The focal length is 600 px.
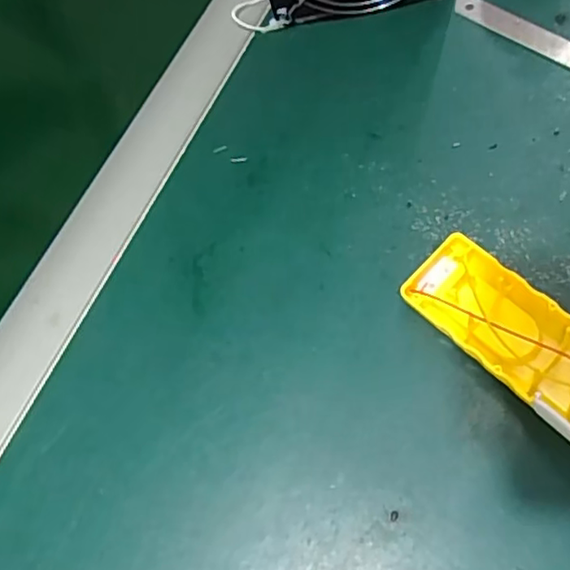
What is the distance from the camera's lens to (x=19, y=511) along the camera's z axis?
0.298 metres

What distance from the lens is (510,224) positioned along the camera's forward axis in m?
0.300

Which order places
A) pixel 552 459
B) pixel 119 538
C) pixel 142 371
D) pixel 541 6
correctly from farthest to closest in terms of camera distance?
pixel 541 6 → pixel 142 371 → pixel 119 538 → pixel 552 459

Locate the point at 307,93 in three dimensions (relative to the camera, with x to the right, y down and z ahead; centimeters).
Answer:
(1.4, -11.6, 35.9)

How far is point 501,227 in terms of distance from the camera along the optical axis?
30.1 centimetres

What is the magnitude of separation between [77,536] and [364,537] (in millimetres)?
125

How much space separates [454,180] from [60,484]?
0.792 ft

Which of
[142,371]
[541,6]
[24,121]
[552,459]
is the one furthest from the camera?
[24,121]

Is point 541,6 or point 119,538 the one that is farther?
point 541,6

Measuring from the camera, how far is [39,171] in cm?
116.6

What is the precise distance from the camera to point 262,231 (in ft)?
1.088

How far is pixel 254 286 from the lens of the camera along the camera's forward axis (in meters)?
0.319

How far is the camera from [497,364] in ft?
0.838

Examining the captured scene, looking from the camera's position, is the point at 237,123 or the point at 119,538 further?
the point at 237,123

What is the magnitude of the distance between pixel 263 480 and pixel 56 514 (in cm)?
9.2

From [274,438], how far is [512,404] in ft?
0.362

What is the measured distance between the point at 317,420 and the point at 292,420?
0.039 ft

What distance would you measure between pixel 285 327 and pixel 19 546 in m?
0.147

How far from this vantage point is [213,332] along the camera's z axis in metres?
0.316

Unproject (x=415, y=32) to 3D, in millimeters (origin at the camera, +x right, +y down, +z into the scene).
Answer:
(84, -162, 367)

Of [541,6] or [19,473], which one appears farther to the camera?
[541,6]

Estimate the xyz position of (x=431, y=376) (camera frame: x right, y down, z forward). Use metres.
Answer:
(0.070, 0.043, 0.282)

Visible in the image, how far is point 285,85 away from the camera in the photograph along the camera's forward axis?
1.191 ft
